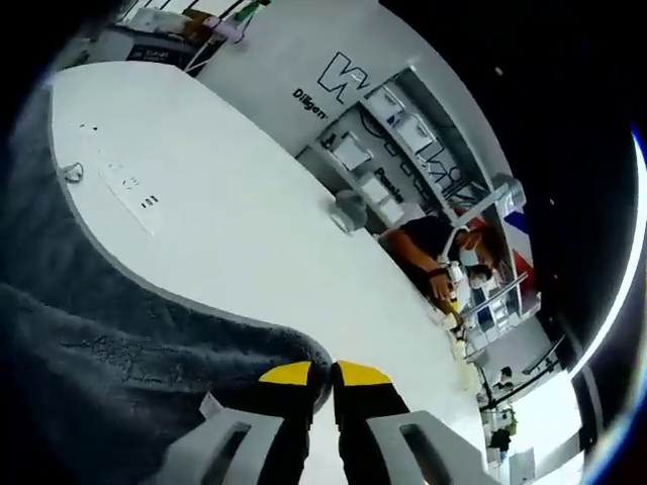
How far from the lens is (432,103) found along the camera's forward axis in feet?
4.485

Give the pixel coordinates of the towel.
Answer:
(121,364)

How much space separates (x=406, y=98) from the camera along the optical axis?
166.1 cm

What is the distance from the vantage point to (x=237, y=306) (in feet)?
0.696

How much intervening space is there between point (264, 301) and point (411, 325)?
0.510 metres

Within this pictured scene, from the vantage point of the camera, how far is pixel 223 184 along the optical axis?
312mm

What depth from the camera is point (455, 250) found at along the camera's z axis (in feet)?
3.098

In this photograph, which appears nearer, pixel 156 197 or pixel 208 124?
pixel 156 197

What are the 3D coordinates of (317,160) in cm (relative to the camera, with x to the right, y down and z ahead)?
(-7.4, -108.7, 212.7)

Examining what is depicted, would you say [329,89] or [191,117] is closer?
[191,117]

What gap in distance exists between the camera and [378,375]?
0.092 meters

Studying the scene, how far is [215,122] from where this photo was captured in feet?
1.348

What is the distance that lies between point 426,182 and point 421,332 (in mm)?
2187

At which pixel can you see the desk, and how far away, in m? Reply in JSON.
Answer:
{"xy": [243, 222], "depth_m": 0.300}

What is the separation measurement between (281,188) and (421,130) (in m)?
1.516

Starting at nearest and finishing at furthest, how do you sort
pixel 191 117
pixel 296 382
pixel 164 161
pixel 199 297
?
pixel 296 382 → pixel 199 297 → pixel 164 161 → pixel 191 117

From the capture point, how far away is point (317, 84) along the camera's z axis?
167.7cm

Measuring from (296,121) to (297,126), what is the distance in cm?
6.1

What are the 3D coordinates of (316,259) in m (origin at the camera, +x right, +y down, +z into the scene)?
(-0.015, -0.002, 0.402)
